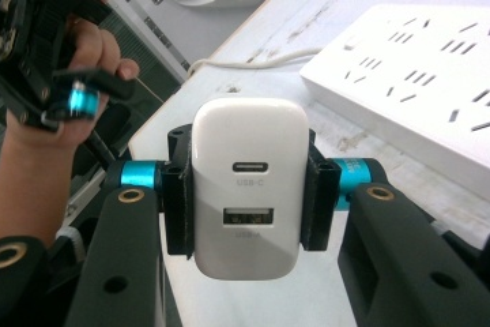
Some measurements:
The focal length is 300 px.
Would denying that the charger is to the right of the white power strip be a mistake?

no

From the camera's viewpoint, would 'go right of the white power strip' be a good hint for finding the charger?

no

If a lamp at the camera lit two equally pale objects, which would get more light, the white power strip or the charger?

the charger

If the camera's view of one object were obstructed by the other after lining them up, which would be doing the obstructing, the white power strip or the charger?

the charger

